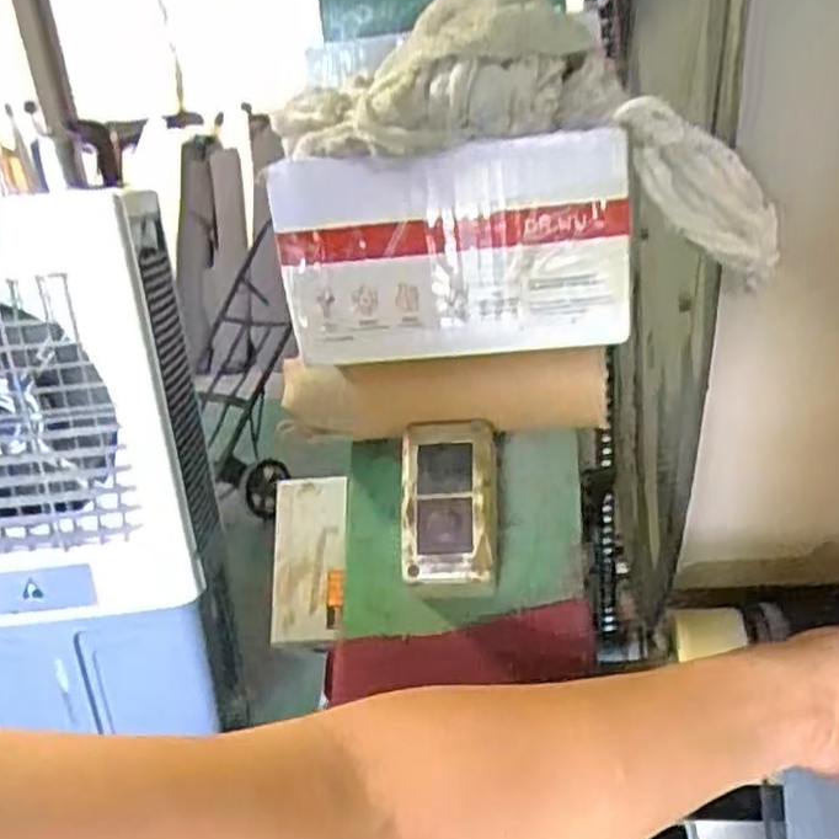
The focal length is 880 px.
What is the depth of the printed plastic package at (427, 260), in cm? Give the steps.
Edge pixels: (277, 261), (630, 233)
True size ≈ 14.9 cm
Size in the image = √((630 - 277)² + (261 - 233)²) = 354 px
Depth = focal length × true size / size in the image = 880 × 14.9 / 354 = 37.0 cm
